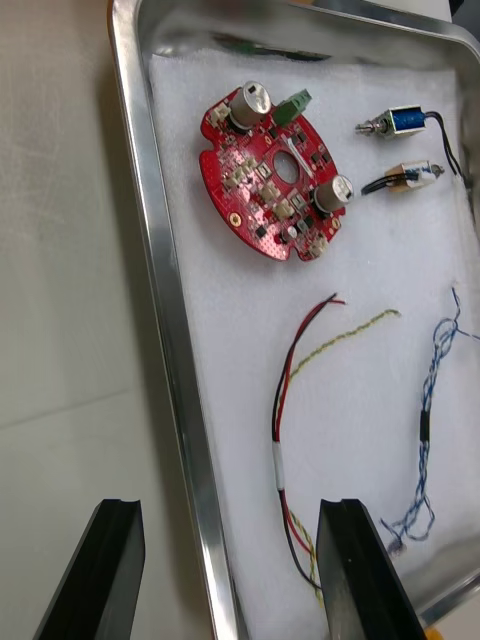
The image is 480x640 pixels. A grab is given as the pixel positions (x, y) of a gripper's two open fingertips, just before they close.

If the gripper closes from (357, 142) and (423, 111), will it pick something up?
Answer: Yes

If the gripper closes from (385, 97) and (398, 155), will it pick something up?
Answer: Yes

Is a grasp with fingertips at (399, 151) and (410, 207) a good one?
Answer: Yes

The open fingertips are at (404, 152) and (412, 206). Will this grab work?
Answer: Yes

